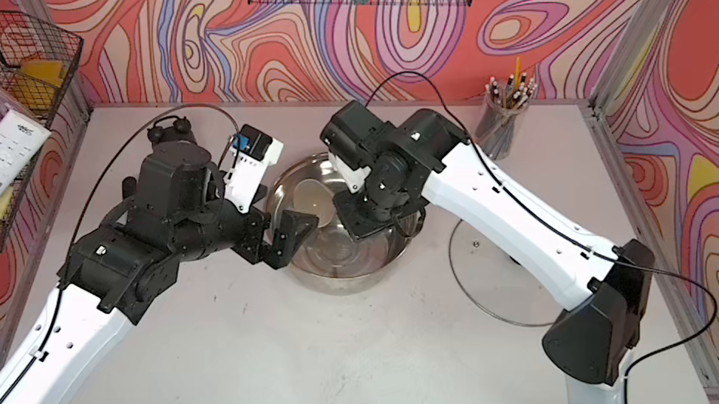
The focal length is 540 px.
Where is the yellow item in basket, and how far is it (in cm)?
(38, 81), 78.9 cm
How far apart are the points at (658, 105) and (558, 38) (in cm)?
23.5
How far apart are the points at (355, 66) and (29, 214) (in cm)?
72.5
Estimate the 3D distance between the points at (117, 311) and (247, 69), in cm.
79.8
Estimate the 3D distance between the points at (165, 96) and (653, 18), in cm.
104.0
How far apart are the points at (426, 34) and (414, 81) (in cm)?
12.1
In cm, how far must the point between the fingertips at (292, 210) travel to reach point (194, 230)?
16.8
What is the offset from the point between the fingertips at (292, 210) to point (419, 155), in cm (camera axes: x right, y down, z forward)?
13.3, -7.1, -15.7
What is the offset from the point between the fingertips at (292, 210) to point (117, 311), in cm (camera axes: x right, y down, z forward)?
-13.9, 6.2, -23.7
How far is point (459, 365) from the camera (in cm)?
86.8
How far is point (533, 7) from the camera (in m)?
1.081
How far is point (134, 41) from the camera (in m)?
1.135
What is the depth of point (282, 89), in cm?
123.9
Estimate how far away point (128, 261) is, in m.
0.476
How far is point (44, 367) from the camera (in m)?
0.431
